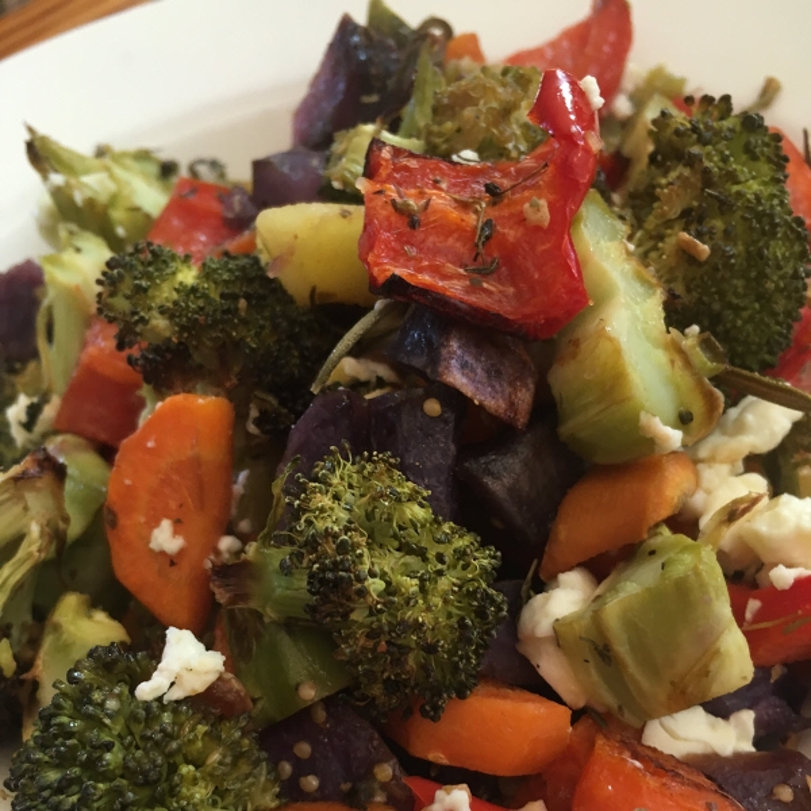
Q1. Give me the width of the diced potato, please. Give it in centimeters.
A1. 1.9

Q2. Let's figure out how wide the sliced carrot @ (176, 495) is. Give it in centimeters.
A2. 2.1

Q3. What is the real-world size of the sliced carrot @ (176, 495) at its longest (centimeters)?
A3. 3.8

Q4. Please, the length of the purple potato chunk @ (385, 435) (centimeters)?
A4. 2.6

Q5. How far is the diced potato @ (315, 252) to the broccoli floret @ (375, 581) (centimeters)?
A5. 6.6

